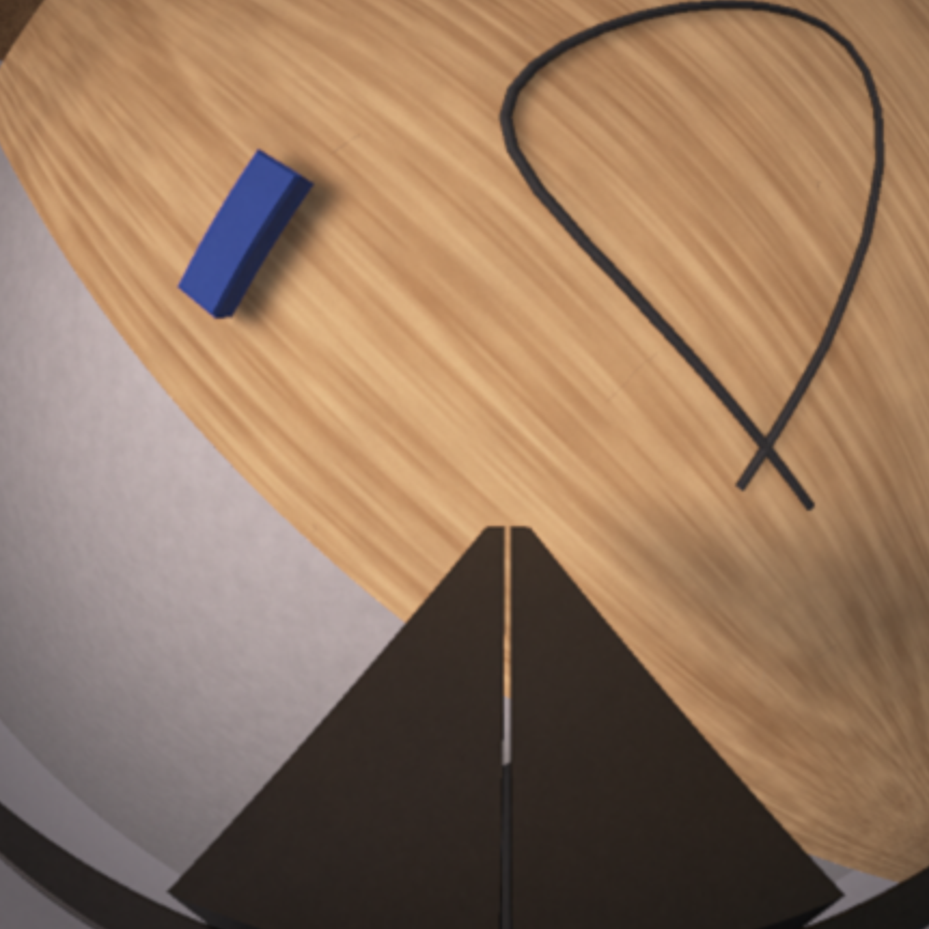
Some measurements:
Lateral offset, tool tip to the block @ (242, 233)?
3 inches to the left, roughly.
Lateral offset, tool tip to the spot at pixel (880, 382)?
5 inches to the right, roughly.
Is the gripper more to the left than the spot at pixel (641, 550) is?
Yes.
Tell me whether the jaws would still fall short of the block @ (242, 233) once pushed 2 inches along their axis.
No.
